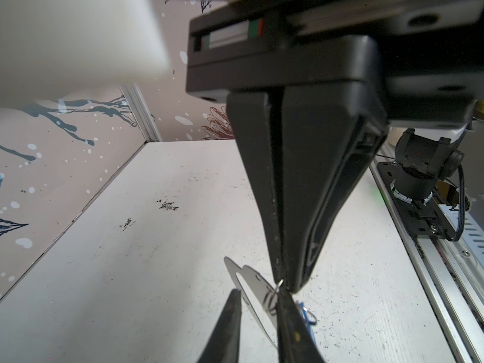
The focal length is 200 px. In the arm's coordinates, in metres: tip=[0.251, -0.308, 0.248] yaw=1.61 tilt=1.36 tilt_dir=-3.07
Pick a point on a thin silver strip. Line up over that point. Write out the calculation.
Thin silver strip: at (450, 330)
Where the gripper would land: below the picture
Gap right in the picture: about 0.219 m
Gap up in the picture: about 0.046 m
Picture right, in the arm's axes = (cos(yaw), sin(yaw)) = (cos(1.61), sin(1.61)) = (-0.039, 0.999)
Picture up, in the arm's axes = (-sin(yaw), cos(yaw)) = (-0.999, -0.039)
Move = gap right * picture right + gap up * picture up = 0.219 * (-0.039, 0.999) + 0.046 * (-0.999, -0.039) = (-0.054, 0.217) m
Target = tip + move = (0.251, -0.308) + (-0.054, 0.217) = (0.197, -0.091) m
Distance to move = sqrt((-0.054)^2 + 0.217^2) = 0.224 m
Lined up before the move (within 0.02 m)? 0.224 >= 0.02, so no
